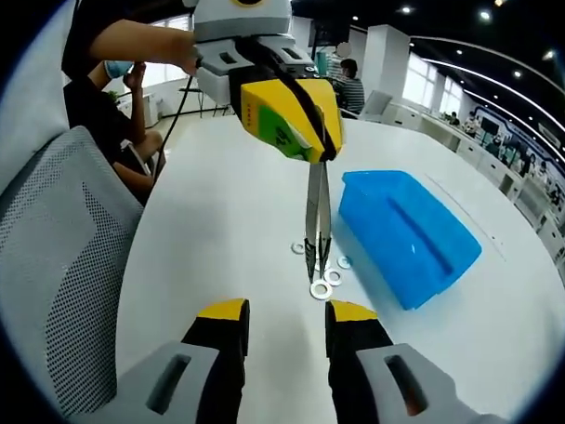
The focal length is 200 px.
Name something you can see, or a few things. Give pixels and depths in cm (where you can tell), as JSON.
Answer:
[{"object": "tweezers", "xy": [314, 209], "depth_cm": 10.2}, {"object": "container", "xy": [427, 264]}, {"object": "washers", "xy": [321, 290], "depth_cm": 16.2}]

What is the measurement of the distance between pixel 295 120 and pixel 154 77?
4.954 meters

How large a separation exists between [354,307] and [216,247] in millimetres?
146

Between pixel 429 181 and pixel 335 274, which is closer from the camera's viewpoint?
pixel 335 274

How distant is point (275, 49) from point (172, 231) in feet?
0.680

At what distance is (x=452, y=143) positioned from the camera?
2.444m

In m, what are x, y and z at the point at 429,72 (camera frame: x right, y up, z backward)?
(4.040, 3.899, -3.216)

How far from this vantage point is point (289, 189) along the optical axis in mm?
280

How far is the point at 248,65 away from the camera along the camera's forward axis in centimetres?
8.7

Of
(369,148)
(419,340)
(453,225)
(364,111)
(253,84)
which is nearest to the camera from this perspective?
(253,84)

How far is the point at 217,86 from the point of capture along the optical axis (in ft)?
0.289

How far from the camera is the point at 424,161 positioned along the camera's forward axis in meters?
0.463

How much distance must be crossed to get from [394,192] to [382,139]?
1.247 feet

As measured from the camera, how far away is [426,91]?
3586 mm

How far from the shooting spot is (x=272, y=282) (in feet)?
0.548

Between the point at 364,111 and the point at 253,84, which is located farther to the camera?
the point at 364,111

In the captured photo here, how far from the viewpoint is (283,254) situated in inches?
7.55

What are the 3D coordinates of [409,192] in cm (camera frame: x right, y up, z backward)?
(18.5, 2.8, -24.3)
